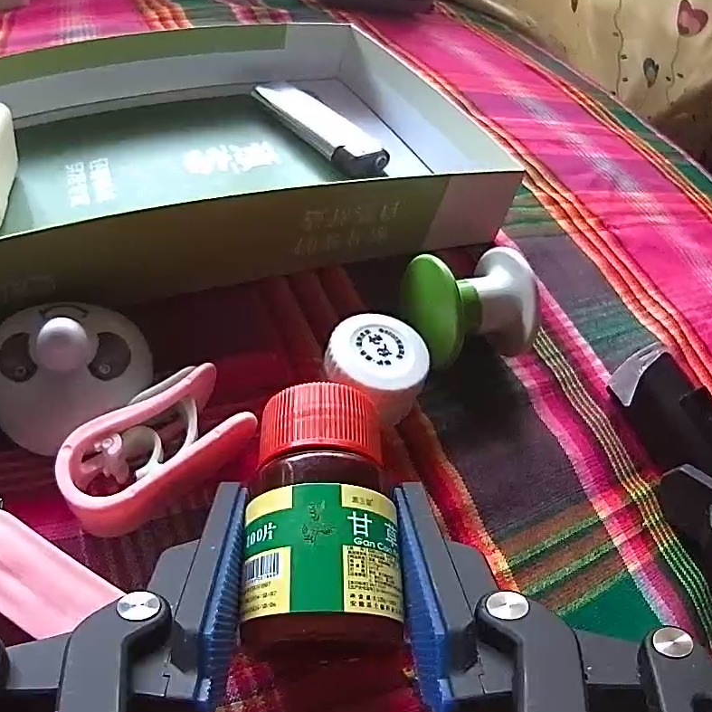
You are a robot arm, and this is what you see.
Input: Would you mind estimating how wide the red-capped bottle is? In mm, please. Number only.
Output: 29
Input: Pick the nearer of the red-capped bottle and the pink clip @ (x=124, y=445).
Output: red-capped bottle
